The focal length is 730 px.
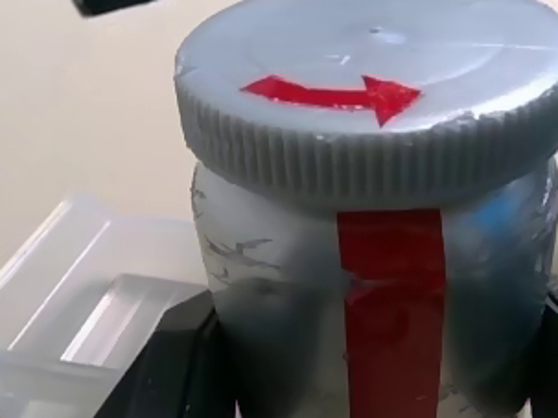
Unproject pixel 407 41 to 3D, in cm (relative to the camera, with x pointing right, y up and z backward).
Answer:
(1.6, 2.1, -9.3)

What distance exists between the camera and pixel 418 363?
9.0 centimetres

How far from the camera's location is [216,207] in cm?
9.1

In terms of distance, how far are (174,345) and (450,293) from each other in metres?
0.039

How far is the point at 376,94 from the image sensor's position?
81 mm

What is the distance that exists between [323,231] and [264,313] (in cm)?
1.6

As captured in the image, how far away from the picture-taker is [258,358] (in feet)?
0.321

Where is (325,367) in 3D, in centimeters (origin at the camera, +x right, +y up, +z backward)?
(0.6, -2.0, -9.2)

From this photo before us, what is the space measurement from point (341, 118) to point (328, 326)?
0.085 ft

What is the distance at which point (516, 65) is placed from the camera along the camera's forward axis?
0.085 m

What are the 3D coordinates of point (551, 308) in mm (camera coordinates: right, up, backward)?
(39, -14, -101)

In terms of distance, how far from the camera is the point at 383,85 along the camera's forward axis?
83mm

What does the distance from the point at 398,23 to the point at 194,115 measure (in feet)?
0.100

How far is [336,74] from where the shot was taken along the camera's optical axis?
0.086 m

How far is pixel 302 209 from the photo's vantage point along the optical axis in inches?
3.21

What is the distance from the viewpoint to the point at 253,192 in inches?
3.32
